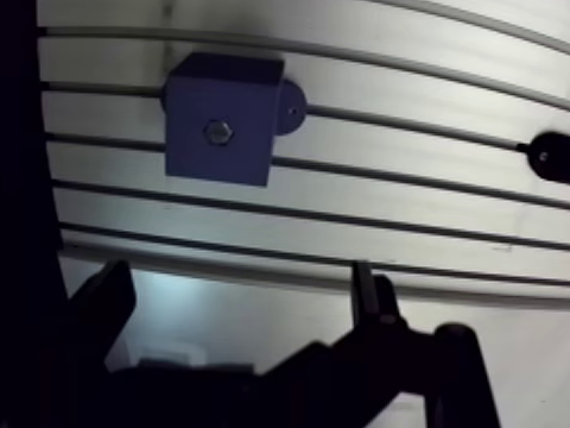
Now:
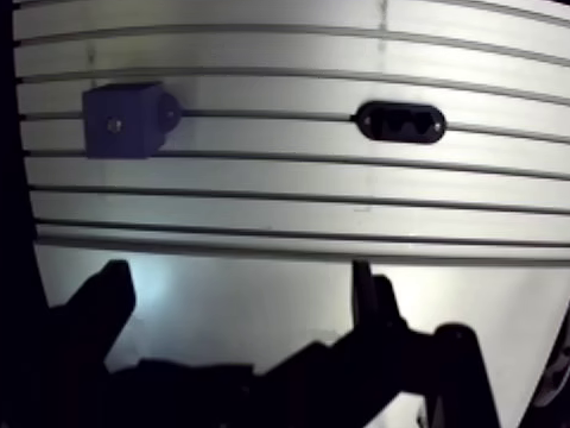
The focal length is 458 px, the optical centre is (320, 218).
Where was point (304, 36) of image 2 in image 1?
[494, 35]
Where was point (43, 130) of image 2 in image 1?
[78, 107]
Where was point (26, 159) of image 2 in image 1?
[49, 145]
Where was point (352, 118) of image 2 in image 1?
[521, 147]
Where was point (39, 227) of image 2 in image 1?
[65, 234]
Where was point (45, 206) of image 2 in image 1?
[74, 208]
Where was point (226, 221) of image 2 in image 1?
[336, 250]
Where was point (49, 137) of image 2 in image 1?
[85, 117]
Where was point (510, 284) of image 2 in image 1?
out of view
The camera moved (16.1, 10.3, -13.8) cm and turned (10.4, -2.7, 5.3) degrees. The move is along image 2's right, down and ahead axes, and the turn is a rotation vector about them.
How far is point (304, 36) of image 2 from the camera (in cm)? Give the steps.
Match in image 1: (494, 35)
Lens distortion: too large to triangulate
Estimated depth ≈ 47.7 cm
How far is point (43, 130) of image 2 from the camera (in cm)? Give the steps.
Match in image 1: (78, 107)
Lens distortion: too large to triangulate
Estimated depth ≈ 50.9 cm
